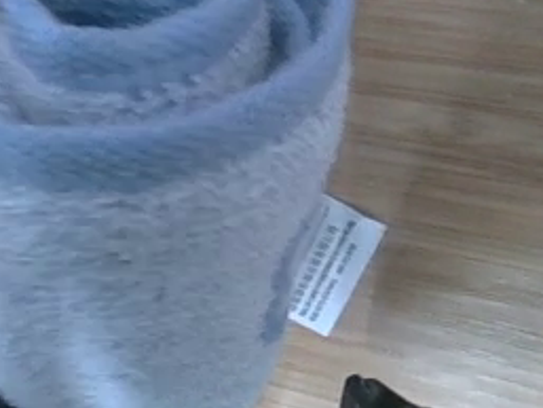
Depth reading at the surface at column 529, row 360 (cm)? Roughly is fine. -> 15 cm
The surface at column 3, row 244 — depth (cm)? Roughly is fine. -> 10 cm
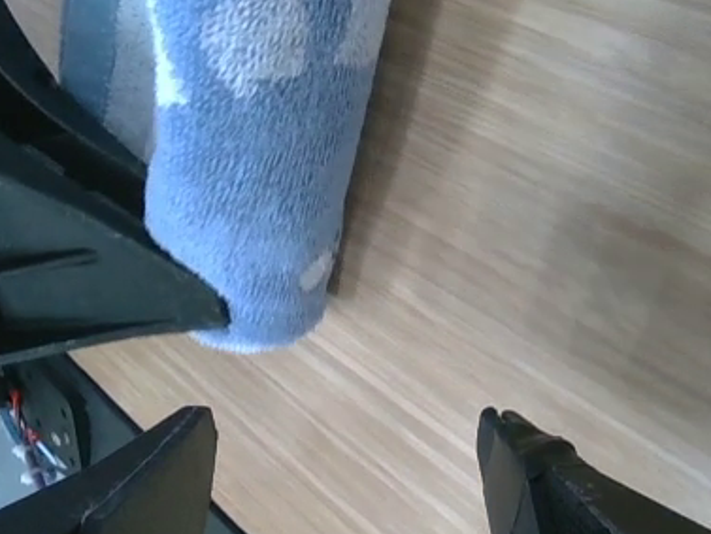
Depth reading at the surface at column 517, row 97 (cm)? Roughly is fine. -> 15 cm
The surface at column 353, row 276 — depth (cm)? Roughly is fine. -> 21 cm
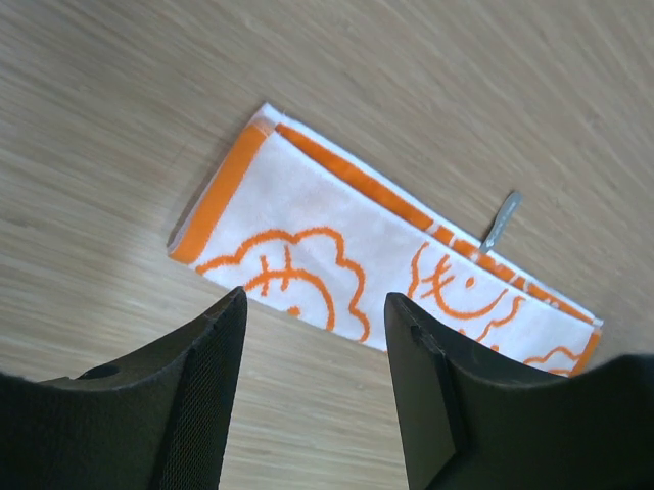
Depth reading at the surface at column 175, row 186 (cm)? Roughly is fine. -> 26 cm
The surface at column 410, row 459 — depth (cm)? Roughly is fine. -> 11 cm
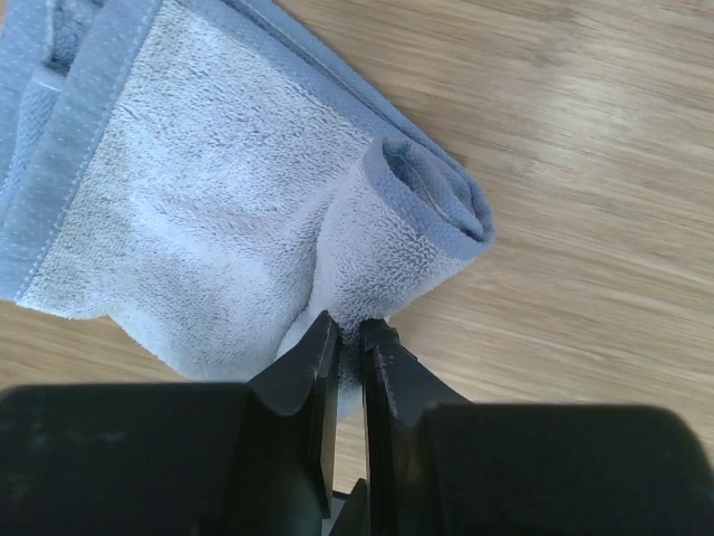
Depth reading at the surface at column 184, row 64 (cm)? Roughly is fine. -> 14 cm
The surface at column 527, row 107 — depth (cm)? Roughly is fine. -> 14 cm
